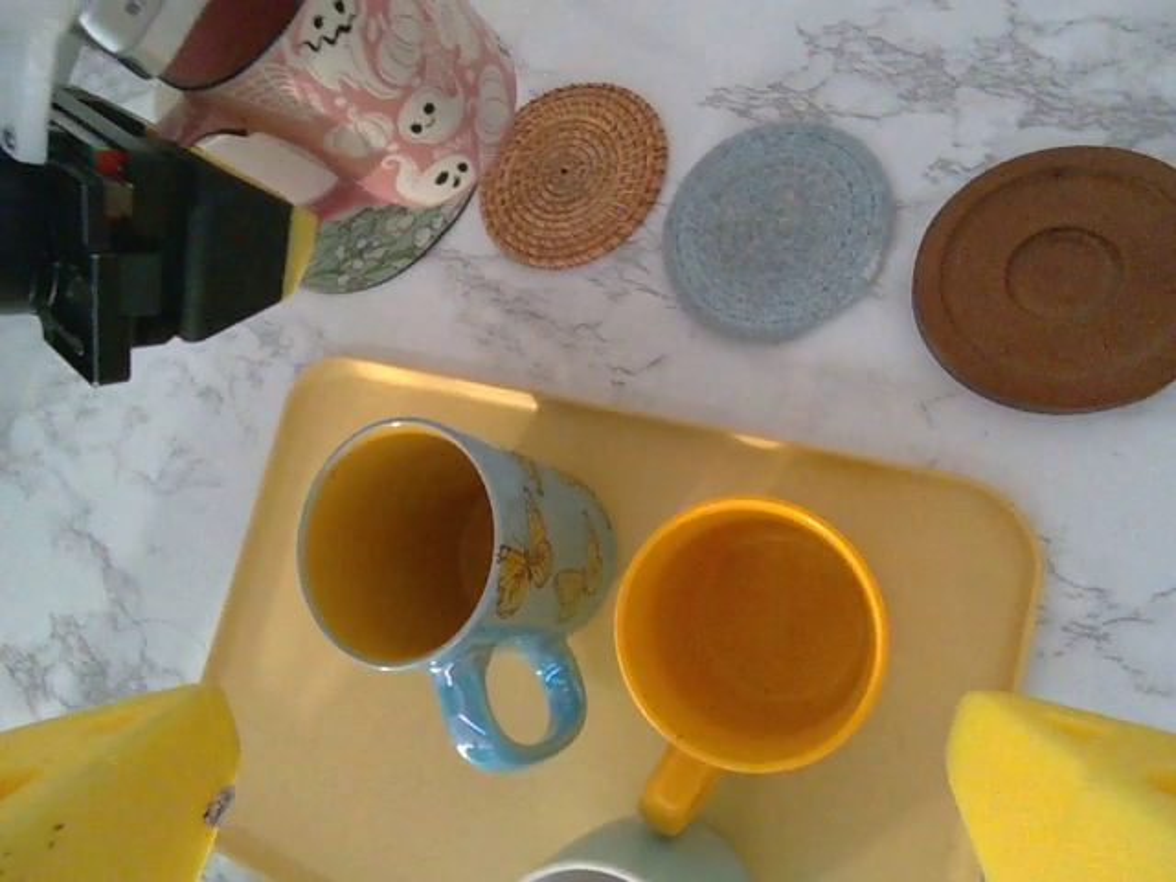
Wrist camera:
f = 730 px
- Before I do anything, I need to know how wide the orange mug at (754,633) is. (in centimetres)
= 7.9
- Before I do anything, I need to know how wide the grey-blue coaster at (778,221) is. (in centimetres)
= 10.4
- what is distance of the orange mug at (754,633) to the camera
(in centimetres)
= 29.9
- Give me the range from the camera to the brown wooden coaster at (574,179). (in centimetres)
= 38.2
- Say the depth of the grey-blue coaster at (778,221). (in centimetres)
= 33.4
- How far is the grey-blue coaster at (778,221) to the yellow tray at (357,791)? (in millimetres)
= 345
